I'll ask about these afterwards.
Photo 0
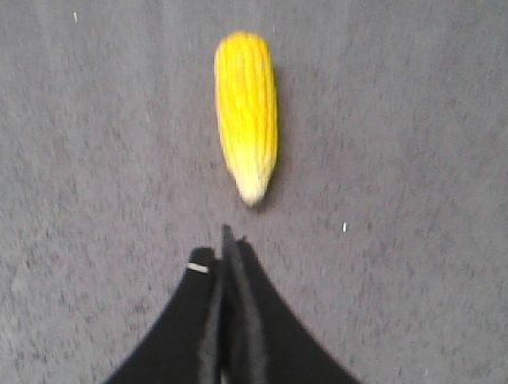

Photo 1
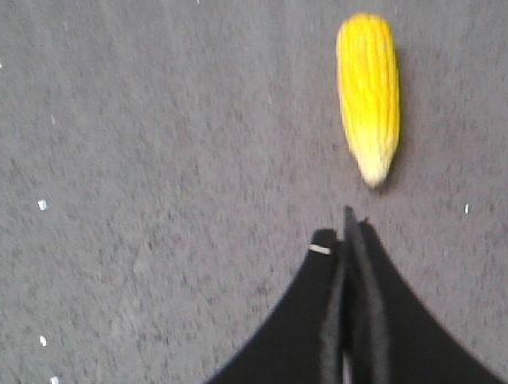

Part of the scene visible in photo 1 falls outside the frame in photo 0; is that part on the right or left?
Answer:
left
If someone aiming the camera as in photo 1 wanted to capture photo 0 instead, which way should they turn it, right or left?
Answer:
right
